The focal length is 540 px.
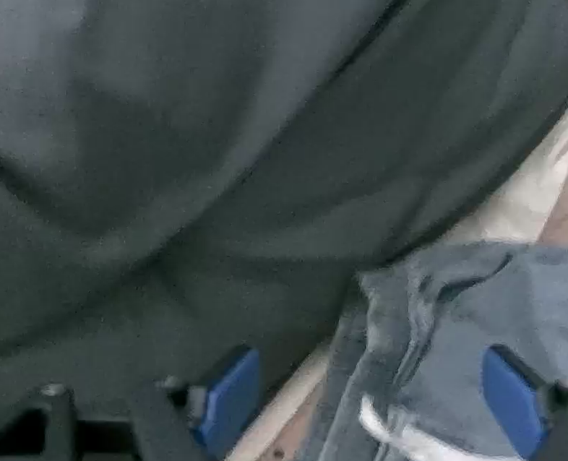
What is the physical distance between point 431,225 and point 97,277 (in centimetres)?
28.9

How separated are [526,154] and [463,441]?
0.282 metres

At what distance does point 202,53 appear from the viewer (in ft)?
1.022

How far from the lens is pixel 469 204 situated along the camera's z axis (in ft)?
1.572

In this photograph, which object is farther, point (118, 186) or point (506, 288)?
point (506, 288)

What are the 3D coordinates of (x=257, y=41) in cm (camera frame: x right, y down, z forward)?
(-1.9, -12.0, 32.9)

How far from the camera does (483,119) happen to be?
17.16 inches

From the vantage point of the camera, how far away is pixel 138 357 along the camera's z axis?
1.176ft

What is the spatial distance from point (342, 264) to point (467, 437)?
0.564ft

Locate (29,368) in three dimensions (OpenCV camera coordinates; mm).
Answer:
(-174, 93, 324)

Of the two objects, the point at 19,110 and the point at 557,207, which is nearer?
the point at 19,110

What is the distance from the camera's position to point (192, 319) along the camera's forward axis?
37.8 centimetres

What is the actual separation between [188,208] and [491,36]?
0.949ft

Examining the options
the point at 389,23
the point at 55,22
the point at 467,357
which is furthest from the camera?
the point at 467,357

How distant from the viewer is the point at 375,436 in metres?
0.390

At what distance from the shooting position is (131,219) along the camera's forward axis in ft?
1.073

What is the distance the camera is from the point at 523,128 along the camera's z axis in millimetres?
456

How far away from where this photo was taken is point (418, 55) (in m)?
0.386

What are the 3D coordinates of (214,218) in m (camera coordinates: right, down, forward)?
(-0.048, -0.008, 0.365)

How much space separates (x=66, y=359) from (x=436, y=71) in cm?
35.1

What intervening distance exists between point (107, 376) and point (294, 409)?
0.181 meters

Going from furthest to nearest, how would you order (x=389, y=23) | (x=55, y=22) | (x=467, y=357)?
(x=467, y=357)
(x=389, y=23)
(x=55, y=22)

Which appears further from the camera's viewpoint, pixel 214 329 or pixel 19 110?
pixel 214 329
